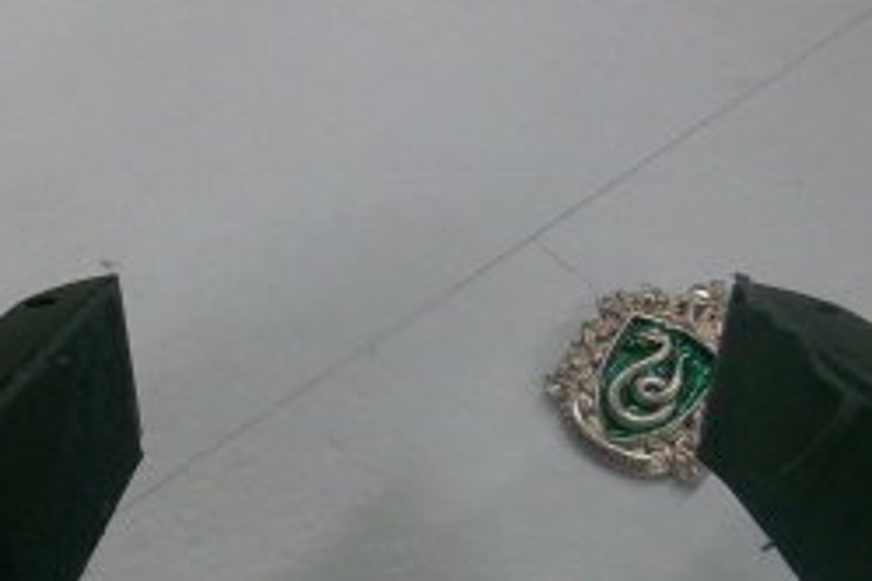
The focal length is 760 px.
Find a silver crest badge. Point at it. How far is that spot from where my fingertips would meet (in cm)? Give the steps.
Where the fingertips would meet: pixel (405, 362), depth ≈ 10.8 cm
Silver crest badge: pixel (632, 376), depth ≈ 14.3 cm
Ahead = object depth − fingertip depth = 14.3 − 10.8 = 3.5 cm
Right of the fingertips ≈ 4.4 cm
Down from the fingertips ≈ 0.1 cm
Straight-line distance = √(ahead² + right² + down²) = √(3.5² + 4.4² + 0.1²) = 5.6 cm
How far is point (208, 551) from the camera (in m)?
0.14
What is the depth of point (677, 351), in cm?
14.1
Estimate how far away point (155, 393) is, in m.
0.16
